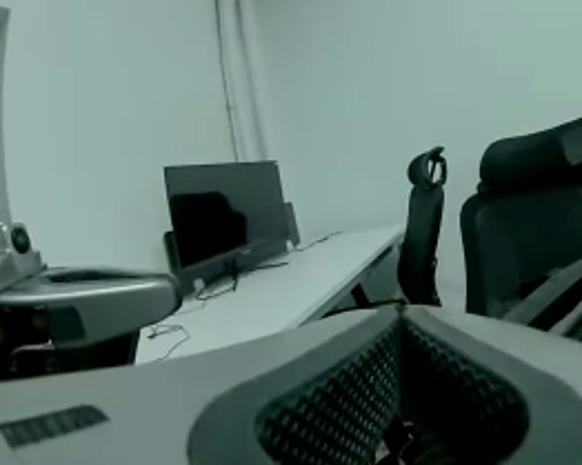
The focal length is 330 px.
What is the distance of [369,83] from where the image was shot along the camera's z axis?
69.32 inches

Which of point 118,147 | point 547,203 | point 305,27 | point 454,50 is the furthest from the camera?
point 305,27

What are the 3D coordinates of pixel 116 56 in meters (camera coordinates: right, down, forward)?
(-0.770, -0.671, 1.286)

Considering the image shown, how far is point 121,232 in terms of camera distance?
1.295m

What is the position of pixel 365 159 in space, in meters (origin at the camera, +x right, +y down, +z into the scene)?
(0.415, -0.411, 1.864)

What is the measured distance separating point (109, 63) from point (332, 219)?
1.388m

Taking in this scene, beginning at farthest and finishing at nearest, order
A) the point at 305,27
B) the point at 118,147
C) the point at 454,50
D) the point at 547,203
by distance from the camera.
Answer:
the point at 305,27 > the point at 454,50 > the point at 118,147 > the point at 547,203

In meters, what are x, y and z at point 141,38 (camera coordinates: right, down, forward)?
(-0.731, -0.814, 1.381)

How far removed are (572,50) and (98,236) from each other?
7.688 ft

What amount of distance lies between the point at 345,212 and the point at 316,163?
34.0 centimetres

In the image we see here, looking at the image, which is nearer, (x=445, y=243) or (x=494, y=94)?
(x=494, y=94)

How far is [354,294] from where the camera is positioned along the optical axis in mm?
1728

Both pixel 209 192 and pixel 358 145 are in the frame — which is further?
pixel 358 145

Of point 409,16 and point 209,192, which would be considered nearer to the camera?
point 209,192

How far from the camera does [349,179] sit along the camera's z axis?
1929mm

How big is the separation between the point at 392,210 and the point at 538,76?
112.8 centimetres

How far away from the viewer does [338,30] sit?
5.834 feet

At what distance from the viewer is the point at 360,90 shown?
1.792 metres

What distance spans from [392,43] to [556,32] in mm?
964

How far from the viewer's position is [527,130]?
1414mm

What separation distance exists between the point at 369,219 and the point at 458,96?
870mm

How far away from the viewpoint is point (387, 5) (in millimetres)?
1614

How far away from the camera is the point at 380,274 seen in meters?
1.809
